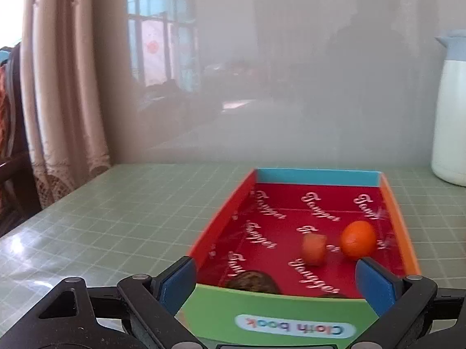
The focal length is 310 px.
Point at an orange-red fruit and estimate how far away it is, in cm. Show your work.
Pixel: (358, 244)
Endpoints: (339, 246), (375, 233)
Span in pixels = √((375 − 339)² + (246 − 233)²) = 38 px
Real span ≈ 3.5 cm
Depth = focal length × real span ÷ span in pixels = 310 × 3.5 ÷ 38 = 28.6 cm
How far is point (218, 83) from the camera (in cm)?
58.4
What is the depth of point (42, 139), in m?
0.54
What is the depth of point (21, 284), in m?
0.24
